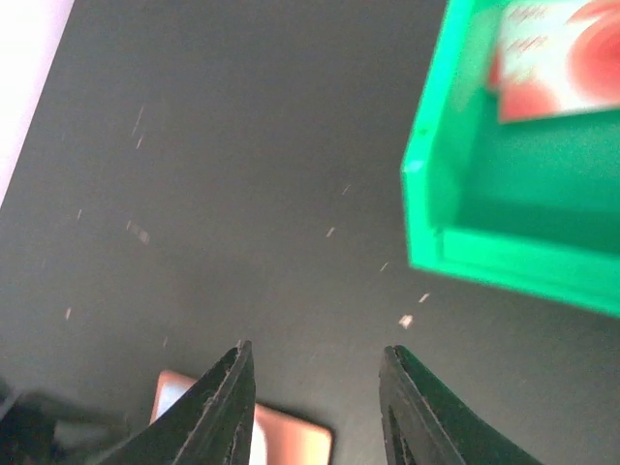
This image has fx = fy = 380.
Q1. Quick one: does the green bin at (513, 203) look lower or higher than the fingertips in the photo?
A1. higher

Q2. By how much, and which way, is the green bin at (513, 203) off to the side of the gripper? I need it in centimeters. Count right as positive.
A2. +11.3

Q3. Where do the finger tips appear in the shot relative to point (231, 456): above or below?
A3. above

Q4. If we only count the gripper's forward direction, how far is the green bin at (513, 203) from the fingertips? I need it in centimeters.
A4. 13.0

